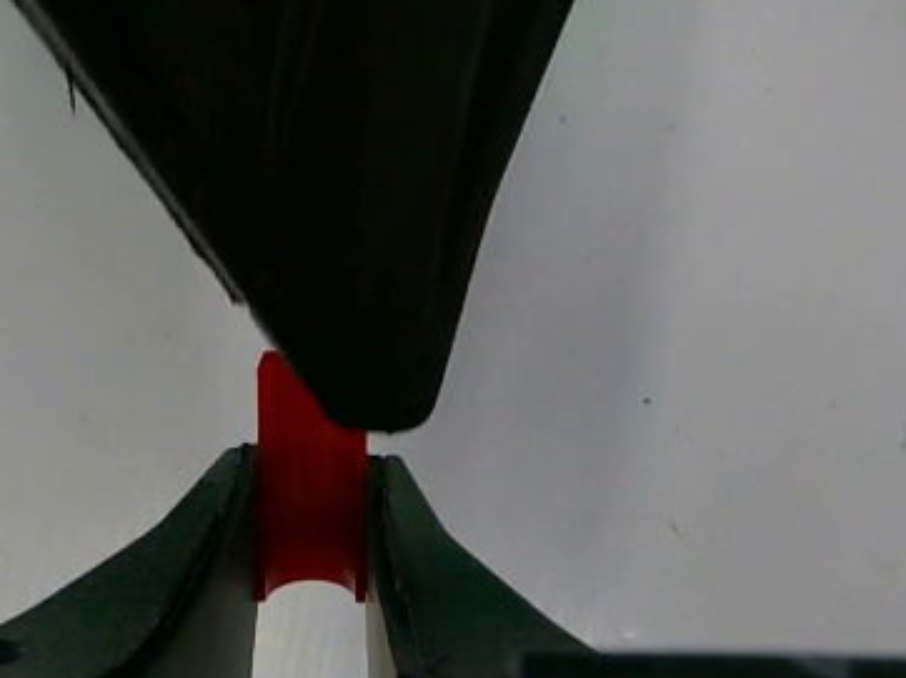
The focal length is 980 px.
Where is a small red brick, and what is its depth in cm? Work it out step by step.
Pixel: (311, 479)
Endpoints: (259, 476), (369, 476)
Size in the image = 369 - 259 = 110 px
True size ≈ 1.5 cm
Distance = focal length * true size / size in the image = 980 * 1.5 / 110 = 13.4 cm
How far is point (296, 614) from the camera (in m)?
0.086
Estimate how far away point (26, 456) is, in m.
0.341
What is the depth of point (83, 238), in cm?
35.1
